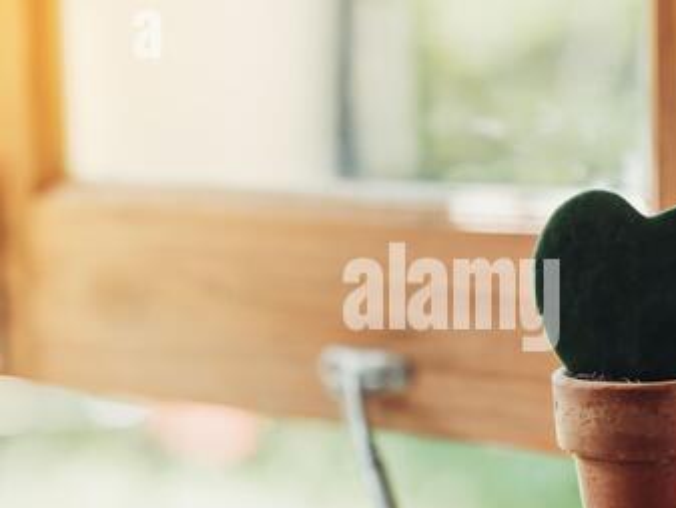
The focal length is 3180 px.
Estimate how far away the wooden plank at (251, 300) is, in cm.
129.5
